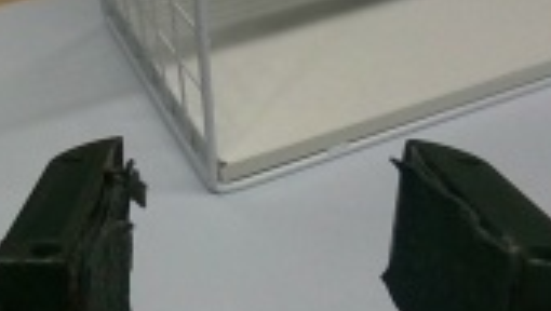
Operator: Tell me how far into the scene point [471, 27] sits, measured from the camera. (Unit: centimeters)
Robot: Depth: 35.8 centimeters.
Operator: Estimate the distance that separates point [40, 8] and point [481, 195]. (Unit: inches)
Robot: Around 14.0 inches, point to point.
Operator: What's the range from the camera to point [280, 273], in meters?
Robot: The depth is 0.254 meters.
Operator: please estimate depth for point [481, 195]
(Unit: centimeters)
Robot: 9.2 centimeters or so.
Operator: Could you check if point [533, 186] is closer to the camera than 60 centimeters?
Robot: yep
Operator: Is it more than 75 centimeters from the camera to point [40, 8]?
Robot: nope
